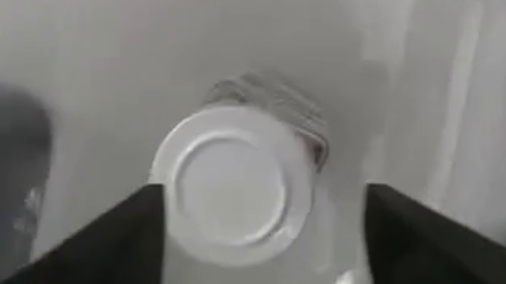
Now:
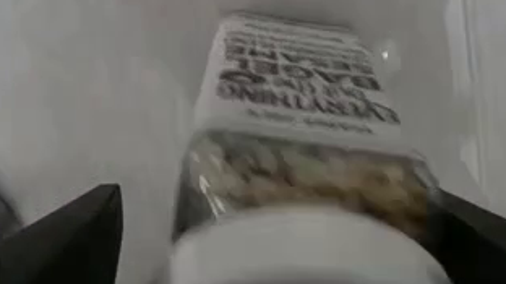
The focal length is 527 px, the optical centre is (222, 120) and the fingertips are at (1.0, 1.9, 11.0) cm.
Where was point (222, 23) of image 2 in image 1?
[247, 69]
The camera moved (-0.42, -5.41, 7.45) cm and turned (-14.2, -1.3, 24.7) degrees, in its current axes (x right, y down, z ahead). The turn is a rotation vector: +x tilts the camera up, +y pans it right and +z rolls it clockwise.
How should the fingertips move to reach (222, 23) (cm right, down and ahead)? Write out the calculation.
Same point in image 1: (247, 69)
Lens distortion: small
Corrected for the turn = (247, 69) rotated by (14.2, 1.3, -24.7) degrees = (207, -74)
Parallax in y = -74 - 23 = -97 px
Pixels from centre = -74 - 120 = -194 px
Depth = (focal length × move down - pixels from centre × move ahead) / parallax = (527 × (-5.41) - (-194) × 7.45) / (-97) = (-2851.07 - (-1445.3)) / (-97) = -1405.77 / (-97) = 14.5 cm
Right of the camera = (x - centre x) × depth / focal length = (222 - 222) × 14.5 / 527 = 0.0 cm
Down from the camera = (y - centre y) × depth / focal length = (23 - 120) × 14.5 / 527 = -2.7 cm
Offset = (right, down, depth) - fingertips = (0.0, -2.7, 14.5) - (1.0, 1.9, 11.0) = (-1.0, -4.6, 3.5) cm
Between the fingers? no
